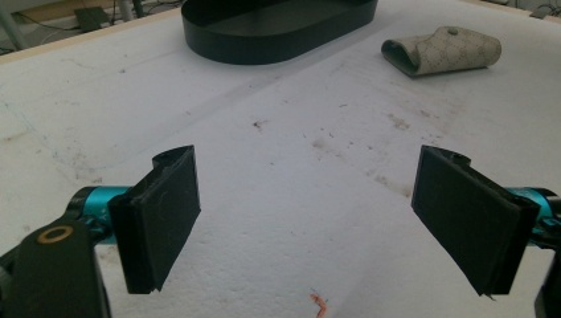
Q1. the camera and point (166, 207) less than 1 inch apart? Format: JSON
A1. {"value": false}

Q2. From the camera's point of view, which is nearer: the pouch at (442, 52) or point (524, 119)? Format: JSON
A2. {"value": "point (524, 119)"}

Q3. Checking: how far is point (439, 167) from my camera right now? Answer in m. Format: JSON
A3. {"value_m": 0.09}

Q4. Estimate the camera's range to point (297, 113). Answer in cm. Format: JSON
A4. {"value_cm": 25}

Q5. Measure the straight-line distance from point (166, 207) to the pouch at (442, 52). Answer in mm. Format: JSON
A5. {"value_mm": 320}

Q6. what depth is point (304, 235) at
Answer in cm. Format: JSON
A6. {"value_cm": 16}

